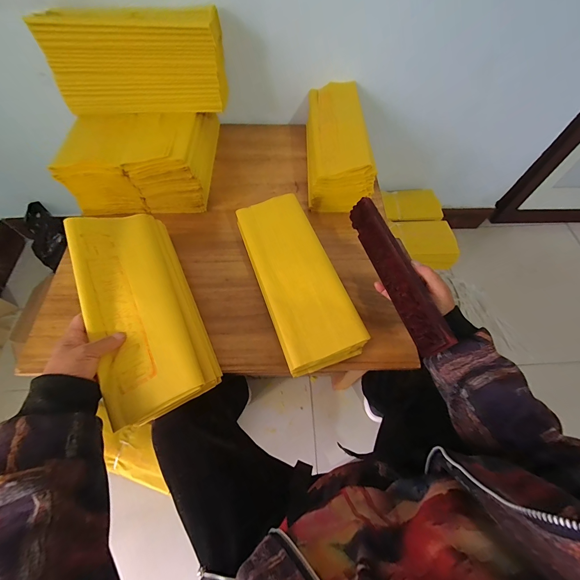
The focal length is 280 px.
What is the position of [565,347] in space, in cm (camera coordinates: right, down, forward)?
(121.9, 25.5, 123.7)

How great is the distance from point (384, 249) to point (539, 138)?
2.832ft

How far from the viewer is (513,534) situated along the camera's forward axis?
0.635 feet

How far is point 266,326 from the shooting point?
501 mm

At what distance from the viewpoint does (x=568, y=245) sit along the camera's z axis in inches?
45.88

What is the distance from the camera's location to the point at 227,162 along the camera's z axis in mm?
698

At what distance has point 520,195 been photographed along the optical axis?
108.1cm

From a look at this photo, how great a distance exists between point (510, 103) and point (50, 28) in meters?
1.171

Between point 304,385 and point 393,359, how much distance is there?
471 mm

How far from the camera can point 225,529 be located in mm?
378

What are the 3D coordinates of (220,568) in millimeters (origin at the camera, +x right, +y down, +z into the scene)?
(-90, 360, 361)

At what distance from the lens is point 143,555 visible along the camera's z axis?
697 mm

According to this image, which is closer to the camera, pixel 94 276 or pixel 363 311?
pixel 94 276

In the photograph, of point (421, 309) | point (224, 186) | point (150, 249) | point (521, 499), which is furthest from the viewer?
point (224, 186)

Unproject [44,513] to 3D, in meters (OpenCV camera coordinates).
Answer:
(-0.204, 0.186, 0.233)

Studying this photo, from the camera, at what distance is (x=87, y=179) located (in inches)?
20.38

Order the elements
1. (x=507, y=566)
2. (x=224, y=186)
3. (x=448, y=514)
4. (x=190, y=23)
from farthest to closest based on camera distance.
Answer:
(x=224, y=186) > (x=190, y=23) > (x=448, y=514) > (x=507, y=566)

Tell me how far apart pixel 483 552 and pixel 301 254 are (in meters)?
0.401

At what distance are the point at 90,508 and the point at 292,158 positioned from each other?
2.359ft

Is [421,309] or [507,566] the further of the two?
[421,309]

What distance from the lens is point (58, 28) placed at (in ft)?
1.627

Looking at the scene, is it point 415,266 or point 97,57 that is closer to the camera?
point 415,266

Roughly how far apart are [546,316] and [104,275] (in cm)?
161.1
